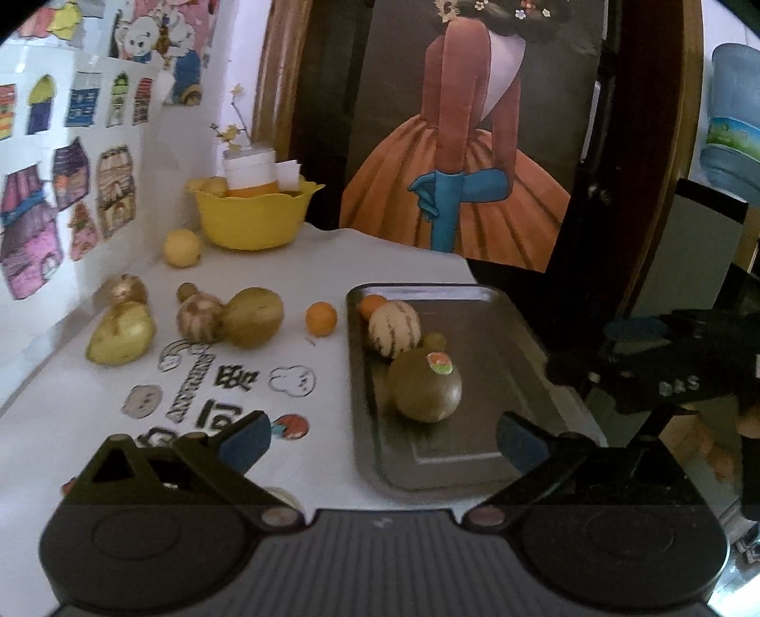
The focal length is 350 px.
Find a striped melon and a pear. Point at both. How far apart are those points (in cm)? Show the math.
Striped melon: pixel (394, 329), depth ≈ 31.9 cm
Pear: pixel (121, 333), depth ≈ 24.1 cm
Offset across the image ≈ 23.5 cm
Depth offset = 31.9 − 24.1 = 7.8 cm
Total distance = √(offset across the image² + depth offset²) = √(23.5² + 7.8²) = 24.8 cm
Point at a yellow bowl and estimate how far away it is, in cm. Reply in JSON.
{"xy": [254, 216], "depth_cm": 45.1}
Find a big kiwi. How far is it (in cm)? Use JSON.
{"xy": [253, 317], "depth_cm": 29.3}
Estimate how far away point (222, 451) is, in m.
0.10
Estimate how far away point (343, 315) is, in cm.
39.8
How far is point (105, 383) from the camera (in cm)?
23.6
